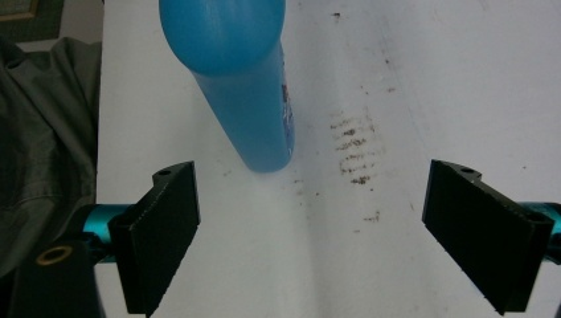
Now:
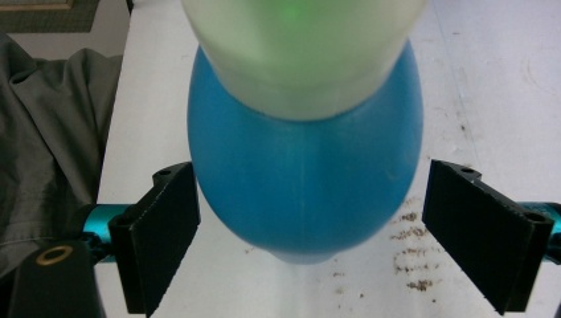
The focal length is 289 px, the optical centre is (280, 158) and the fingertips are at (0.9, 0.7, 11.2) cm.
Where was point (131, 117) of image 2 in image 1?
[117, 85]
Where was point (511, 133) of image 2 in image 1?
[424, 61]
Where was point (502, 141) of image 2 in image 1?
[417, 68]
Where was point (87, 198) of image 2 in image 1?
[88, 159]
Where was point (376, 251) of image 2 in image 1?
[325, 160]
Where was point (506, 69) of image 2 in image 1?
[418, 13]
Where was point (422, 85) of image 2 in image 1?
[354, 32]
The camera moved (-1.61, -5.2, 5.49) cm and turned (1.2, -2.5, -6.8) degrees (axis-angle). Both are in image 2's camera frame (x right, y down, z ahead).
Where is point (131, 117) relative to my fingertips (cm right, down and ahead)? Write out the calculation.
In image 1: (117, 85)
Lens distortion: small
With the camera's turn undone = (117, 85) rotated by (-1.2, 2.5, 6.8) degrees = (143, 75)
Shift in y = 75 − 117 = -42 px
Pixels from centre = 75 − 158 = -83 px
Depth = (focal length × move down − pixels from centre × move ahead) ÷ shift = (289 × (-5.2) − (-83) × 5.49) ÷ (-42) = (-1502.8 − (-455.67)) ÷ (-42) = -1047.13 ÷ (-42) = 24.9 cm
Right of the camera = (x − centre x) × depth ÷ focal length = (131 − 280) × 24.9 ÷ 289 = -12.8 cm
Down from the camera = (y − centre y) × depth ÷ focal length = (117 − 158) × 24.9 ÷ 289 = -3.5 cm
From the fingertips = (right, down, depth) − fingertips = (-12.8, -3.5, 24.9) − (0.9, 0.7, 11.2) = (-13.7, -4.2, 13.7) cm
Between the fingers? no
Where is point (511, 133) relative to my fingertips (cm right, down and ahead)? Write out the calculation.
In image 1: (424, 61)
Lens distortion: small
With the camera's turn undone = (424, 61) rotated by (-1.2, 2.5, 6.8) degrees = (450, 84)
Shift in x = 450 − 511 = -61 px
Pixels from centre = 450 − 280 = 170 px
Depth = (focal length × move right − pixels from centre × move ahead) ÷ shift = (289 × (-1.61) − 170 × 5.49) ÷ (-61) = (-465.29 − 933.3) ÷ (-61) = -1398.59 ÷ (-61) = 22.9 cm
Right of the camera ≈ 18.5 cm
Down from the camera ≈ -2.1 cm
From the fingertips = (right, down, depth) − fingertips = (18.5, -2.1, 22.9) − (0.9, 0.7, 11.2) = (17.6, -2.8, 11.7) cm
Between the fingers? no
